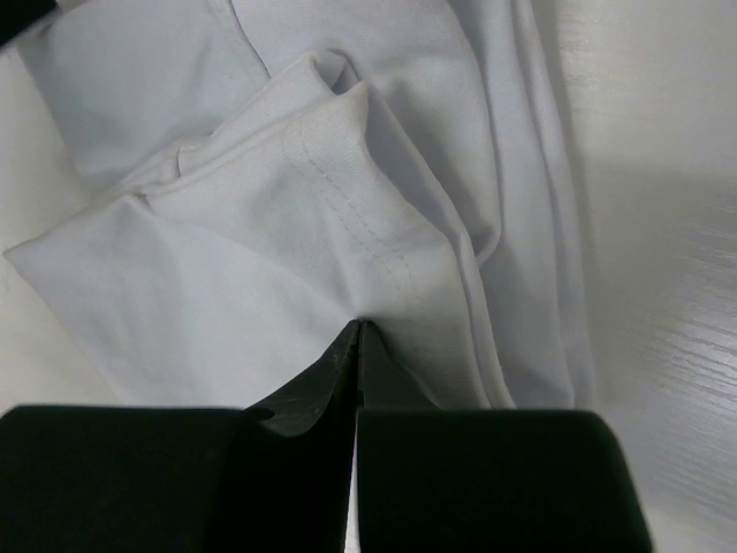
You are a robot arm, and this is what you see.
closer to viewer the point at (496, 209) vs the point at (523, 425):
the point at (523, 425)
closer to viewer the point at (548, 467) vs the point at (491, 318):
the point at (548, 467)
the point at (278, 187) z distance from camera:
4.9 in
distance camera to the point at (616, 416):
5.3 in
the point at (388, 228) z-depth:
4.6 in
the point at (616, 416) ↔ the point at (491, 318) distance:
2.0 in
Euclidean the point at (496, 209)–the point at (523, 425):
3.5 in
